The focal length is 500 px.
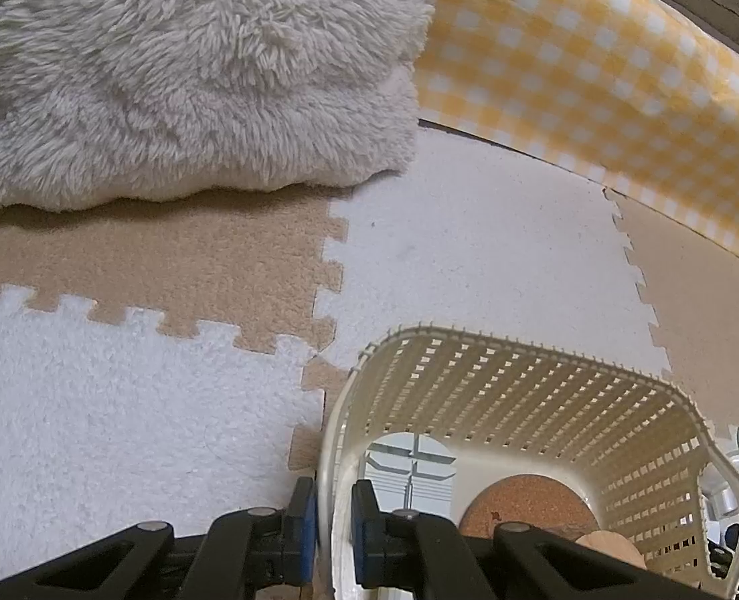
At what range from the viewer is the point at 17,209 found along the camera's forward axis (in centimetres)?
30.8

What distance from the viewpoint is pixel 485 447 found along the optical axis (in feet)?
0.891

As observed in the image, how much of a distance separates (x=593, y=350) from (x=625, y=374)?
5.81 inches

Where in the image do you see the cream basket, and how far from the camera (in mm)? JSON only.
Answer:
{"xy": [540, 395], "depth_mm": 239}

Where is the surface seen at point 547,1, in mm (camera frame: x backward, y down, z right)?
(-361, -267, 157)

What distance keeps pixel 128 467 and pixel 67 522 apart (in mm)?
45

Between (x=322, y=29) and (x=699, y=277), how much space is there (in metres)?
0.474

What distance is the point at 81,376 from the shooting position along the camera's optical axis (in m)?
0.248

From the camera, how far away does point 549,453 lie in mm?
277

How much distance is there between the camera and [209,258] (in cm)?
32.2

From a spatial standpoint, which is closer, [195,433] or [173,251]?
[195,433]

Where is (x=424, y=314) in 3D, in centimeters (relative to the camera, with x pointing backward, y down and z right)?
(-33.8, 1.0, 3.7)

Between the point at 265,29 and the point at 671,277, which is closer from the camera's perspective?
the point at 265,29

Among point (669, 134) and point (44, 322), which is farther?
point (669, 134)

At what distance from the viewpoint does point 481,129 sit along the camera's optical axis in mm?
494

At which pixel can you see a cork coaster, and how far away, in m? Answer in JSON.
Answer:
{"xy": [527, 506], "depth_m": 0.257}

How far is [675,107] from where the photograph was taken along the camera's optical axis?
41.1cm

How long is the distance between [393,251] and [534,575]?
307 millimetres

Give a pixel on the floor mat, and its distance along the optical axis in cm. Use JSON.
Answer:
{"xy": [38, 422], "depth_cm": 22.4}

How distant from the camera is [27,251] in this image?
0.945 feet
